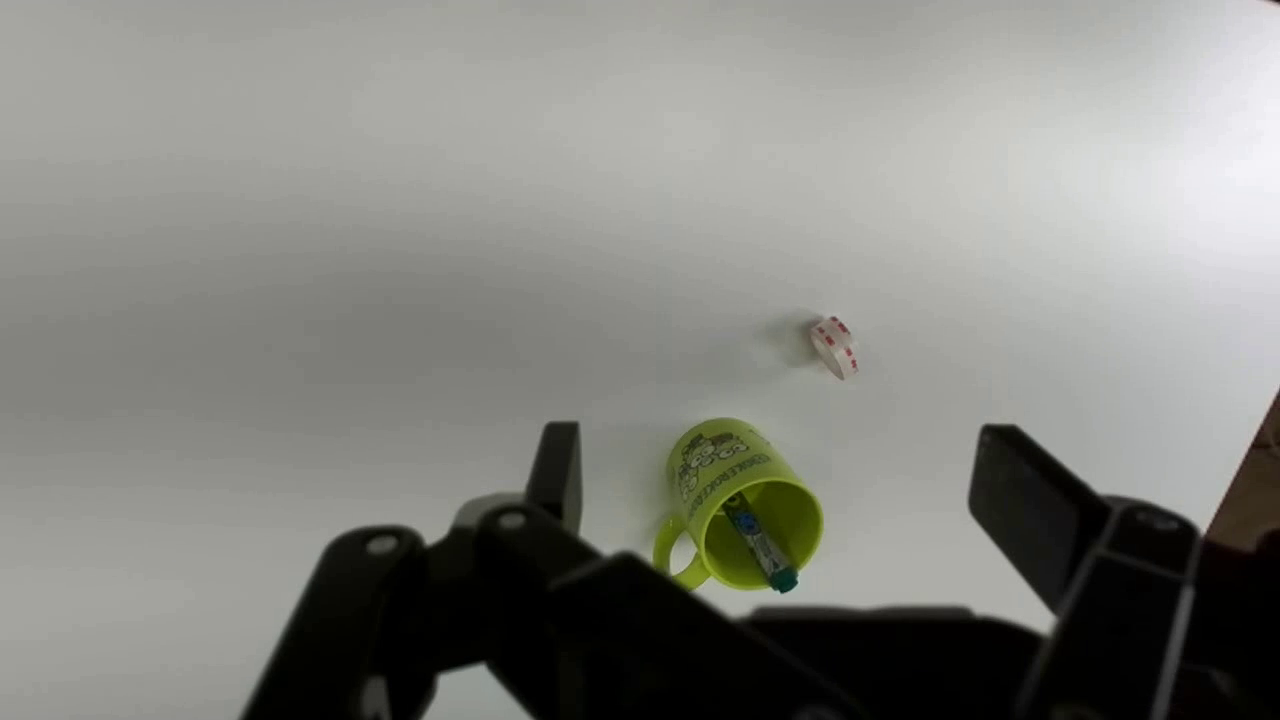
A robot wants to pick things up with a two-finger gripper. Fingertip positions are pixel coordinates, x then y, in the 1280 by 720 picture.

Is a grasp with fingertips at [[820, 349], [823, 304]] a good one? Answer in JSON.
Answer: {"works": false, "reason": "finger_hits_object"}

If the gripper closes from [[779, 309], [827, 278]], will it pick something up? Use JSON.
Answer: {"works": false, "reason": "misses"}

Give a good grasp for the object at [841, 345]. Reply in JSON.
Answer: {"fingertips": [[806, 358], [853, 328]]}

